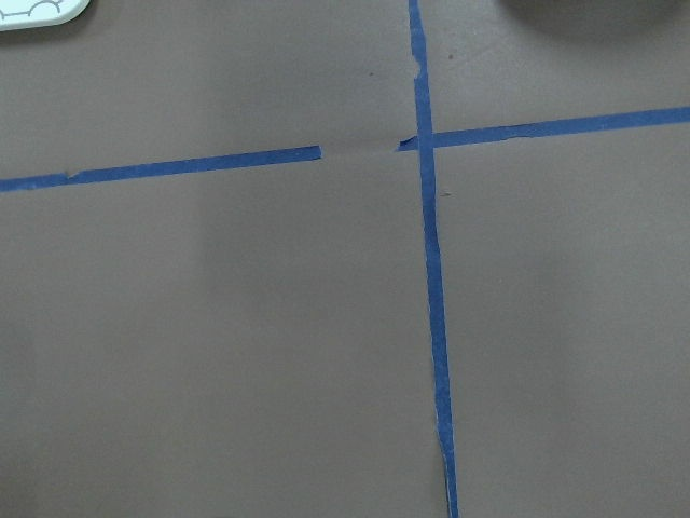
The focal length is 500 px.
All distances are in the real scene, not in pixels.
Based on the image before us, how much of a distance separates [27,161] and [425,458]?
1.187 feet

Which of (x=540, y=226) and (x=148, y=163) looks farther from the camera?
(x=148, y=163)

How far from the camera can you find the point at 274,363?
337mm

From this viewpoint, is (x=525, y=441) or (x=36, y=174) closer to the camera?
(x=525, y=441)

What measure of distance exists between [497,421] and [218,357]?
188 mm

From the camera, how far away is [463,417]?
0.32 metres

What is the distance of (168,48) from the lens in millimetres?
373

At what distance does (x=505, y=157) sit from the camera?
0.33 metres

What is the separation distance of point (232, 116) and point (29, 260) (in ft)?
0.61

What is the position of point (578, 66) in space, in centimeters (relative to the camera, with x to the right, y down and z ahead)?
(15.2, -12.5, 32.6)

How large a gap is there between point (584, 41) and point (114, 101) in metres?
0.34

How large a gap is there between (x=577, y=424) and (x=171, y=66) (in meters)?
0.37

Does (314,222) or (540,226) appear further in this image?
(314,222)

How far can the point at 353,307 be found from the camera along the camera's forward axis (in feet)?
1.09

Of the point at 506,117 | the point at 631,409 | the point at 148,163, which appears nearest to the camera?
the point at 631,409

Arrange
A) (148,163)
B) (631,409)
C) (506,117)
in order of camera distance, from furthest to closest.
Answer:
1. (148,163)
2. (506,117)
3. (631,409)

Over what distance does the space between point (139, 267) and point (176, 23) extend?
0.18 metres

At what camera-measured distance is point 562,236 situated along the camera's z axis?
0.32m

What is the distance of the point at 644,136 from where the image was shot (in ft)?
1.04

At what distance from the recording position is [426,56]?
0.34 meters

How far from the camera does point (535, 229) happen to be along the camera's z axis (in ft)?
1.05

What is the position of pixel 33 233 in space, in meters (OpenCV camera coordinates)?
(-0.235, -0.018, 0.374)

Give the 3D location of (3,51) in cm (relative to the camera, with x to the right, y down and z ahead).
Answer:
(-27.3, -16.4, 39.5)
